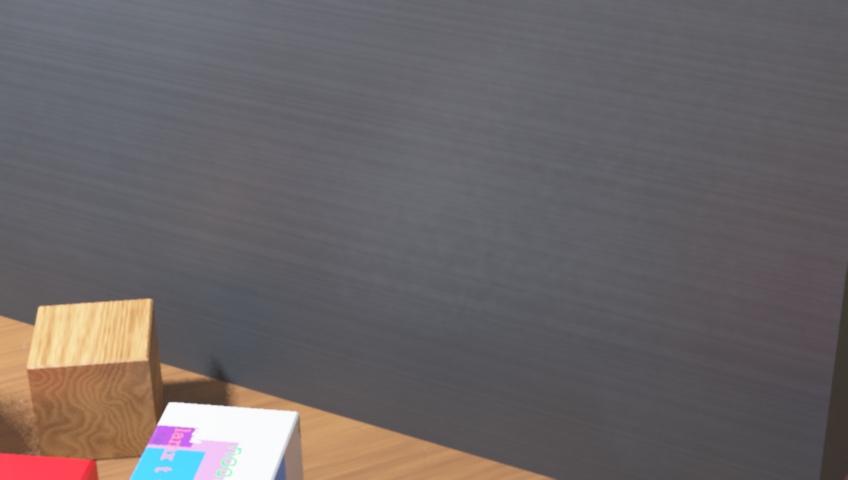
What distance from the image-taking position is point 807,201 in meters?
0.455

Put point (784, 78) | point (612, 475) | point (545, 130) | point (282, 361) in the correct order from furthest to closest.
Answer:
point (282, 361), point (612, 475), point (545, 130), point (784, 78)

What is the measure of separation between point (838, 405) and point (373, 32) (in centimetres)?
18.8

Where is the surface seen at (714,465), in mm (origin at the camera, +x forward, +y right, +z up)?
(511, 94, -73)

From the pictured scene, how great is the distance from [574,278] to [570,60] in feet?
0.243

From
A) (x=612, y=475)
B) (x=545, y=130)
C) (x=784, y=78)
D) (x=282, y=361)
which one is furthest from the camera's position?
(x=282, y=361)

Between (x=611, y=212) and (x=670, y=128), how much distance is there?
0.036 metres

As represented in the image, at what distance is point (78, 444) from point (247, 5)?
16.6cm

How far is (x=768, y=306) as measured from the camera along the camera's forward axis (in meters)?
0.476

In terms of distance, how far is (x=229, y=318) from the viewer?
58.6 cm

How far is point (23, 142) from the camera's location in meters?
0.597

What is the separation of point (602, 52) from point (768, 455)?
0.459 ft

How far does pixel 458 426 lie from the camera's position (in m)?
0.556

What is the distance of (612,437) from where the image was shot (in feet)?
1.726

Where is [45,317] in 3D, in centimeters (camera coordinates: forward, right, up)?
(56.6, -13.6, -2.8)

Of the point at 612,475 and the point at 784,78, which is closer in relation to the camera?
the point at 784,78

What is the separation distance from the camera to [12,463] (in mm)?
526

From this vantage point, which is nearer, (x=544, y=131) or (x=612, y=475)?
(x=544, y=131)

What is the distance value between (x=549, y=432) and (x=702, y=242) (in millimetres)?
98

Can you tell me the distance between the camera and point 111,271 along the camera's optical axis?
605mm

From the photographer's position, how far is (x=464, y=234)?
51.8 centimetres

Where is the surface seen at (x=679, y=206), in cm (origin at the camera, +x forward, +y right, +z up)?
(47.6, 7.7, 1.0)
